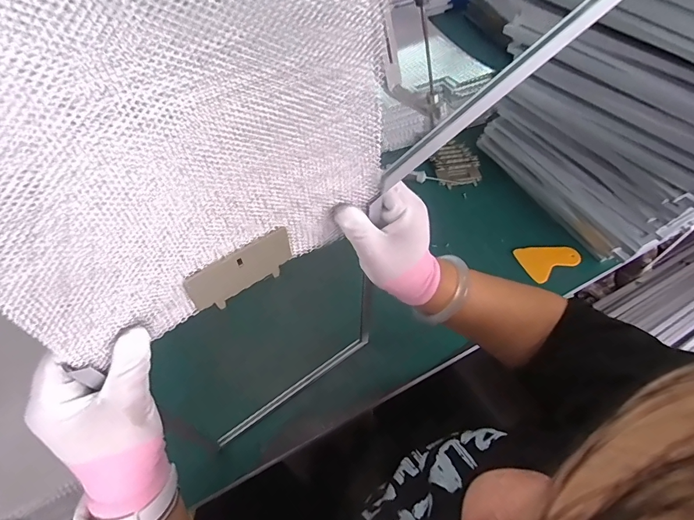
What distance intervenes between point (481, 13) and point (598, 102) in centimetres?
73.1

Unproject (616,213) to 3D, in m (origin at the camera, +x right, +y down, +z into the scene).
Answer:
(0.412, -0.071, 0.612)

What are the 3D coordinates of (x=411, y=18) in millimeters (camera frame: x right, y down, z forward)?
(160, -603, 999)

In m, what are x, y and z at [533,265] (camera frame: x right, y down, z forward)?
(0.309, 0.009, 0.666)

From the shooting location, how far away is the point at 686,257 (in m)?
0.841

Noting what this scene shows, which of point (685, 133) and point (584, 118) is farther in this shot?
point (584, 118)

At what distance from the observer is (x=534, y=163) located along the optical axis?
698 mm

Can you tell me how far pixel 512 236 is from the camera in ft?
2.315

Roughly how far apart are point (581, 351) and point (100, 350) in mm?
475

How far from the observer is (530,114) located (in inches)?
25.94

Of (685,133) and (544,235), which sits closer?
(685,133)

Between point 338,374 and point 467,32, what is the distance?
100.1cm

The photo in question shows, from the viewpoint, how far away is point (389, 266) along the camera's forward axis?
1.130ft

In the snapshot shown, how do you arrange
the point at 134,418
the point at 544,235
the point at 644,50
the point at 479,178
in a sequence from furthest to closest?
1. the point at 479,178
2. the point at 544,235
3. the point at 644,50
4. the point at 134,418

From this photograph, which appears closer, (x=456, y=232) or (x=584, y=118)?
(x=584, y=118)

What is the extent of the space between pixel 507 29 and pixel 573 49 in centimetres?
9.9

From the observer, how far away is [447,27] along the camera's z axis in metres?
1.152

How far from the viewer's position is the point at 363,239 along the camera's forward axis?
334 mm

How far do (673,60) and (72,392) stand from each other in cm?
62.9

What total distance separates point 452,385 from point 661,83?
547mm

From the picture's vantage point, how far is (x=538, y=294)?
44.5cm

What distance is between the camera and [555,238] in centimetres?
70.6

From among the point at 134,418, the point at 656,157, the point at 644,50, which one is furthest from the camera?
the point at 656,157
